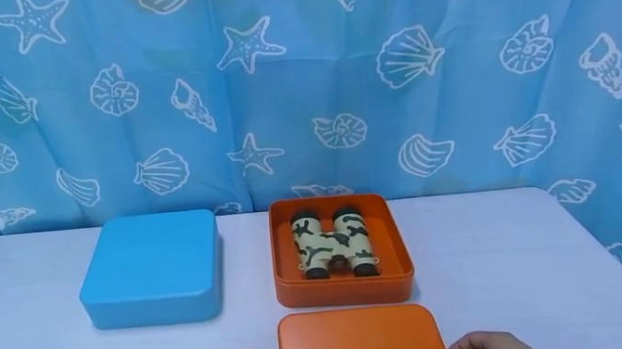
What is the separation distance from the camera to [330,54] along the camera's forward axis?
2.162 feet

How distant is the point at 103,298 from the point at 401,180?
51.9 centimetres

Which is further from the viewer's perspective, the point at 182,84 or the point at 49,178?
the point at 49,178

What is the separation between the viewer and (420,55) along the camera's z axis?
692 millimetres

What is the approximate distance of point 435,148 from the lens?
0.795 m

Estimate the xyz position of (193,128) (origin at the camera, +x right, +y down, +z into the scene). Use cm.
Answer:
(-18.7, -8.2, 71.5)

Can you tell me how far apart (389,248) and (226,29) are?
0.428 metres

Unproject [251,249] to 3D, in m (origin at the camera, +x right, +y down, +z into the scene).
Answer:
(-0.096, 0.133, 0.746)

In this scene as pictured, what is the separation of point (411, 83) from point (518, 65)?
150 millimetres

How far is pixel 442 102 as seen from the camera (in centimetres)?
74.7

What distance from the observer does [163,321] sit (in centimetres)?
62.0

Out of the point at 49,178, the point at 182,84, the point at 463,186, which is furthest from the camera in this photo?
the point at 463,186

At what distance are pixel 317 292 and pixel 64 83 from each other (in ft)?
1.620

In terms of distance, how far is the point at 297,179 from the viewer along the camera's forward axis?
806mm

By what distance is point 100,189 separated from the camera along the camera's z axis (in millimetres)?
760

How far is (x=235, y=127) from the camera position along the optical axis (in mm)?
712

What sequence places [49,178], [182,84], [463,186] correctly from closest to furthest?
[182,84], [49,178], [463,186]

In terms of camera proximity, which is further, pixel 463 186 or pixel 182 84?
pixel 463 186

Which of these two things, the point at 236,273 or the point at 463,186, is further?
the point at 463,186

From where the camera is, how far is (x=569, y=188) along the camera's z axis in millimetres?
891

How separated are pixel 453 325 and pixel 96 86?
23.22 inches

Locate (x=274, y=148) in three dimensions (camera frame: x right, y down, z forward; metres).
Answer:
(-0.061, -0.047, 0.760)

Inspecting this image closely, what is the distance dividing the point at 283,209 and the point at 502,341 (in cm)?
35.5
